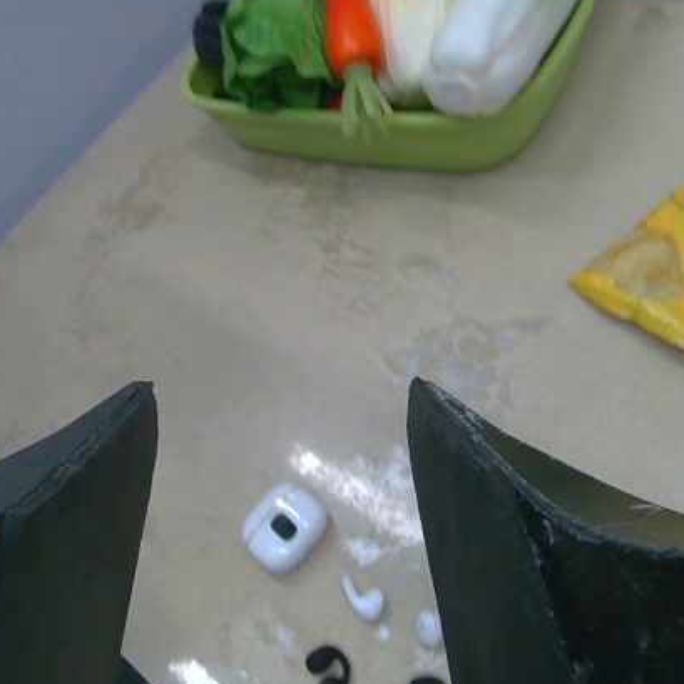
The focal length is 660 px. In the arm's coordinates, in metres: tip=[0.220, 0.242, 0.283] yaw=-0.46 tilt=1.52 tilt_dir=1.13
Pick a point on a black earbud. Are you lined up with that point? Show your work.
Black earbud: at (318, 661)
Spot straight below the gripper: (466, 634)
Error right in the picture ≈ -0.084 m
Error up in the picture ≈ -0.009 m
Picture right, in the arm's axes = (cos(yaw), sin(yaw)) = (cos(-0.46), sin(-0.46)) = (0.896, -0.444)
Picture up, in the arm's axes = (-sin(yaw), cos(yaw)) = (0.444, 0.896)
Move = error right · picture right + error up · picture up = -0.084 · (0.896, -0.444) + (-0.009) · (0.444, 0.896) = (-0.079, 0.029) m
New position = tip + move = (0.220, 0.242) + (-0.079, 0.029) = (0.141, 0.271) m
Length of the move = √((-0.079)² + 0.029²) = 0.084 m
Lined up (within 0.02 m)? 0.084 ≥ 0.02, so no
